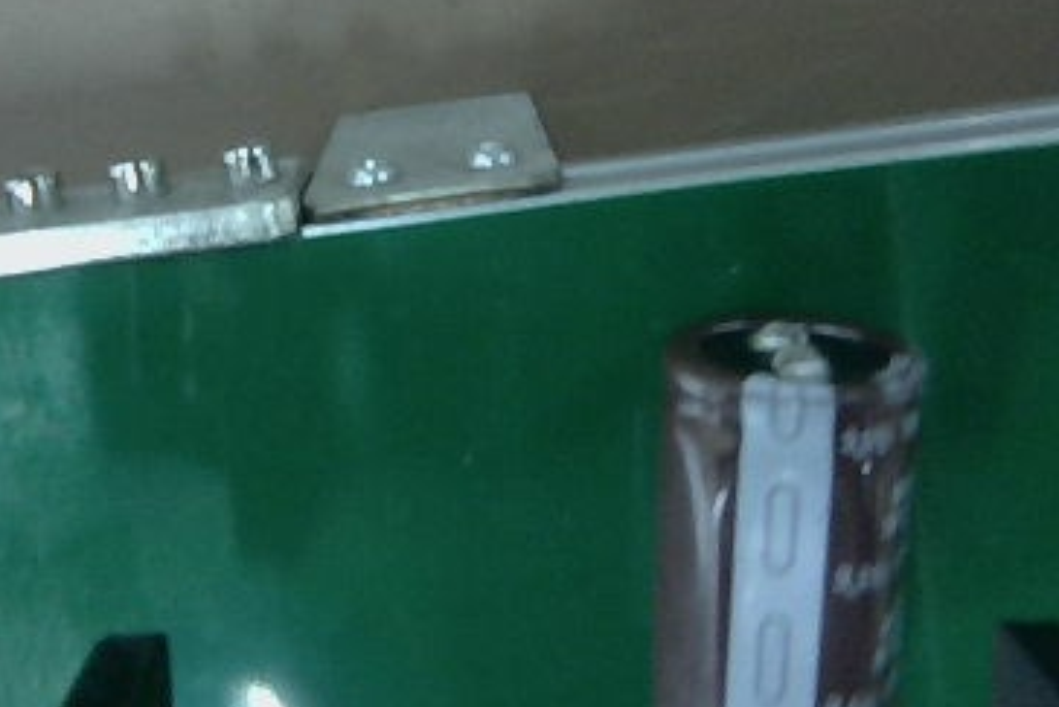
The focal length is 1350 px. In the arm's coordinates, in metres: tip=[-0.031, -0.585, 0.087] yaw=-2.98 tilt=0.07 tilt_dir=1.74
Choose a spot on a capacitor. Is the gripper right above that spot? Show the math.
Capacitor: pixel (789, 420)
Going straight down, the gripper lands at: (556, 572)
Offset right in the picture ≈ 0.026 m
Offset up in the picture ≈ 0.029 m
Picture right, in the arm's axes = (cos(yaw), sin(yaw)) = (cos(-2.98), sin(-2.98)) = (-0.987, -0.161)
Picture up, in the arm's axes = (-sin(yaw), cos(yaw)) = (0.161, -0.987)
Move = offset right * picture right + offset up * picture up = 0.026 * (-0.987, -0.161) + 0.029 * (0.161, -0.987) = (-0.021, -0.033) m
Target = tip + move = (-0.031, -0.585) + (-0.021, -0.033) = (-0.052, -0.618) m
Length of the move = sqrt((-0.021)^2 + (-0.033)^2) = 0.039 m
Lined up (within 0.02 m)? 0.039 >= 0.02, so no
